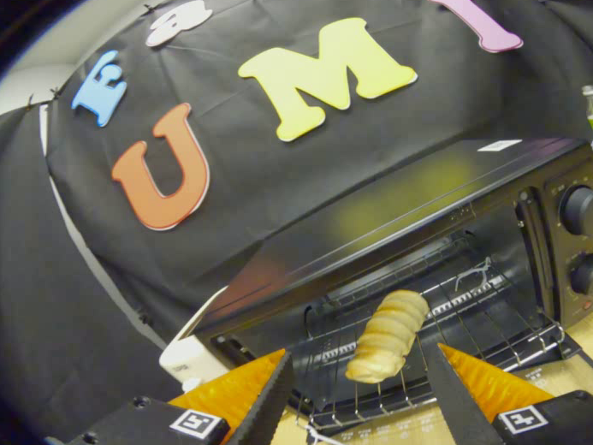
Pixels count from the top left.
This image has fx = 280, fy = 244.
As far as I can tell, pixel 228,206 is 62.3 centimetres from the camera.
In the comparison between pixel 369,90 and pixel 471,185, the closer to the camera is pixel 471,185.
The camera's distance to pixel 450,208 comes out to 13.5 centimetres.
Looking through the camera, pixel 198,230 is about 64.3 centimetres away.
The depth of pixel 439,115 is 51.3 centimetres.
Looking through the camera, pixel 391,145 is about 54.6 centimetres away.
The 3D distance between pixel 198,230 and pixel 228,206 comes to 10.5 centimetres.
